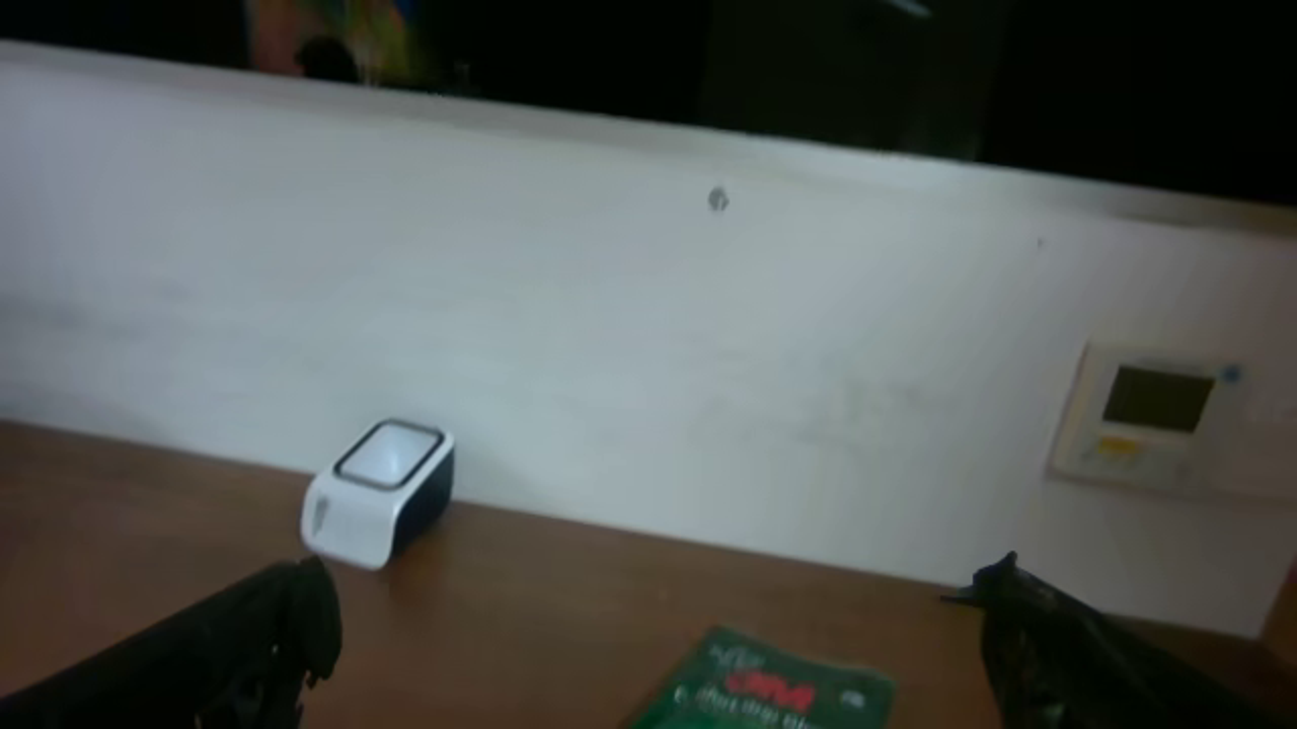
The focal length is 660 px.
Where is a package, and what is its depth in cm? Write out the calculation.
Position in the image: (740, 685)
Endpoints: (671, 678), (884, 678)
Size in the image = 884 - 671 = 213 px
Real size ≈ 15.7 cm
Depth = focal length · real size / size in the image = 660 · 15.7 / 213 = 48.6 cm
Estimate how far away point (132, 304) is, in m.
0.666
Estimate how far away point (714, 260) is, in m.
0.578
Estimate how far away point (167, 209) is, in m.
0.633
